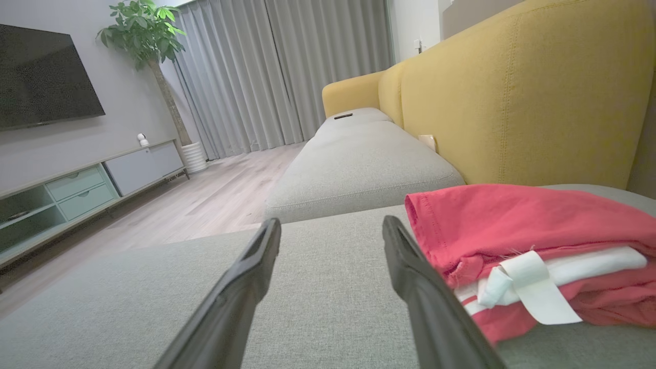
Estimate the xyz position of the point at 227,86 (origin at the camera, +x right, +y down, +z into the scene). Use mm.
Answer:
(-1448, -1704, 3594)

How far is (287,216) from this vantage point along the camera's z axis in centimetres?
67.6

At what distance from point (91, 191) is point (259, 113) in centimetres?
234.0

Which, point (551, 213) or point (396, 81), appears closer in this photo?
point (551, 213)

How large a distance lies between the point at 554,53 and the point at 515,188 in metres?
0.39

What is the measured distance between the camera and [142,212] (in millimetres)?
2123

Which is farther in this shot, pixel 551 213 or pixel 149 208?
pixel 149 208

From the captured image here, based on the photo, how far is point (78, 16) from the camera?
2.25 m

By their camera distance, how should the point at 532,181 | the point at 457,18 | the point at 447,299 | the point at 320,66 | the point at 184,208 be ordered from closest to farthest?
the point at 447,299
the point at 532,181
the point at 457,18
the point at 184,208
the point at 320,66

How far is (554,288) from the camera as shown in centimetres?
16.9

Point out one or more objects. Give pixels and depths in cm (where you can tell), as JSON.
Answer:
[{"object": "yellow backrest", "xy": [512, 93], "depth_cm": 48.1}, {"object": "wall television", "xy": [46, 77]}, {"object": "low cabinet", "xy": [77, 185], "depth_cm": 179.4}, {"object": "potted plant", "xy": [148, 35], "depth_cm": 263.4}]

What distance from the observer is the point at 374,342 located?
210 mm

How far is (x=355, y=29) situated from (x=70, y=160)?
3340 millimetres

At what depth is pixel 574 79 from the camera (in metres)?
0.45

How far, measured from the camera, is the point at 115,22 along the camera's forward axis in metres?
2.64

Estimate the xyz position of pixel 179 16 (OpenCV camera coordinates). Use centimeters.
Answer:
(-199.8, -253.6, 328.8)

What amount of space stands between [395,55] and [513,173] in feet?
10.05

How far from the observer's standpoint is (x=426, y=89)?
965 millimetres
